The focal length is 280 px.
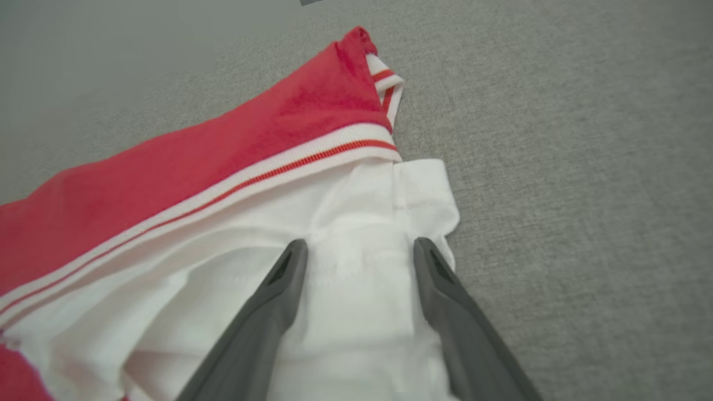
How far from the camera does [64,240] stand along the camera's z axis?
0.127 metres

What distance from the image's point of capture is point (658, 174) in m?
0.087

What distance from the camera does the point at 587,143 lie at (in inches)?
3.89

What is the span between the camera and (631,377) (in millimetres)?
64

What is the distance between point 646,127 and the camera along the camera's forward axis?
0.318 feet

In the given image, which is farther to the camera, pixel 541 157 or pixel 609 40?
pixel 609 40

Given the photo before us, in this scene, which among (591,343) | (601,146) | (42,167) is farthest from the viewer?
(42,167)

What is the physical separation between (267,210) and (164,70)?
0.219m

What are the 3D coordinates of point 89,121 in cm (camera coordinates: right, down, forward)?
(-21.4, -6.3, 21.6)

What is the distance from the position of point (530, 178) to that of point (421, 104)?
0.057 meters

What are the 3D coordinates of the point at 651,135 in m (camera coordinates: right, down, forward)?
(0.108, -0.023, 0.095)

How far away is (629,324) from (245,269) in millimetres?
118

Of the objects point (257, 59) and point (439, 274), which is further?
point (257, 59)

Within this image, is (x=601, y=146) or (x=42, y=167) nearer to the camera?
(x=601, y=146)

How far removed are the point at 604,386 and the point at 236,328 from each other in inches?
3.63

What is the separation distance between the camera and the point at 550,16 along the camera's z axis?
5.69 inches

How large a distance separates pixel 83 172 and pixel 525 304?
8.43 inches

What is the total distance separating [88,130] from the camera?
0.676 ft

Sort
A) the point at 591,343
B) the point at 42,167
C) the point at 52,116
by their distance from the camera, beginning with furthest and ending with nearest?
the point at 52,116 → the point at 42,167 → the point at 591,343

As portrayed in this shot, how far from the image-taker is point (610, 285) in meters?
0.075

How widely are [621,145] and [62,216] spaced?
249mm

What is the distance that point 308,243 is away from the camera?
0.101 metres

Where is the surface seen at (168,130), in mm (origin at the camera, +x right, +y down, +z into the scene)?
(-115, -43, 170)
